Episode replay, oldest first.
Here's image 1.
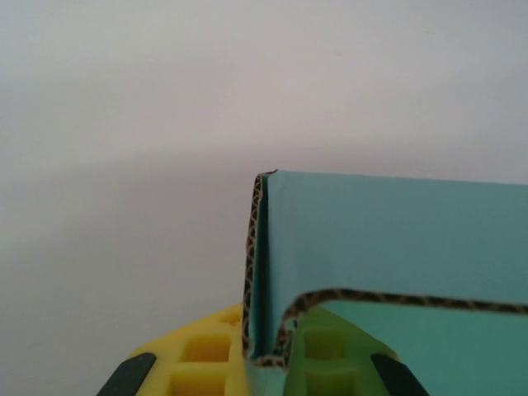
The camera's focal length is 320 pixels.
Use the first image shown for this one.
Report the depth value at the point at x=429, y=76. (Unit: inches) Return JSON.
{"result_in": 11.3}
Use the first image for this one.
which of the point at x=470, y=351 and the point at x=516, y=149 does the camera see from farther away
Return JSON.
{"result": "point at x=516, y=149"}
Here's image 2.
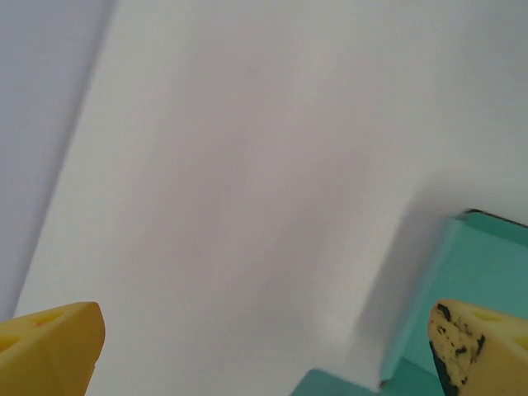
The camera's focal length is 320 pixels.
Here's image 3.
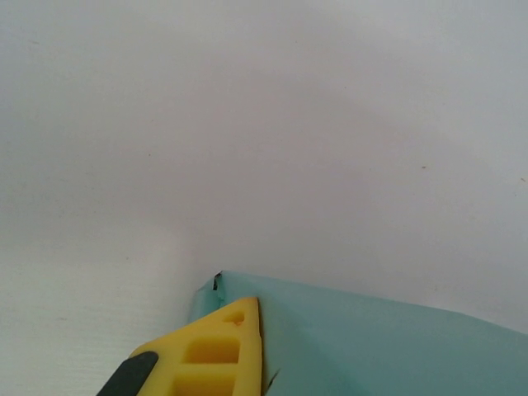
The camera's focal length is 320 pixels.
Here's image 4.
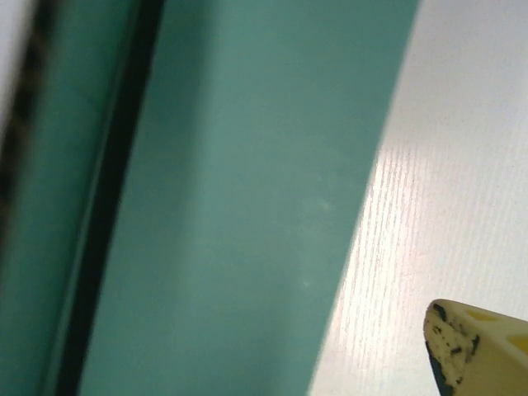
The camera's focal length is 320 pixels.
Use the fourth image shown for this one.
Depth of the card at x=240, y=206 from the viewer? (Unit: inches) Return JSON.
{"result_in": 6.3}
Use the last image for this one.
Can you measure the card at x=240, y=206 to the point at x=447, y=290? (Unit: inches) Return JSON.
{"result_in": 4.9}
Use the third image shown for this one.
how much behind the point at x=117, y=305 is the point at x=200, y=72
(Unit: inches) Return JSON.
{"result_in": 1.6}
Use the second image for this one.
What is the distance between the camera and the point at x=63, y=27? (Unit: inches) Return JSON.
{"result_in": 14.7}
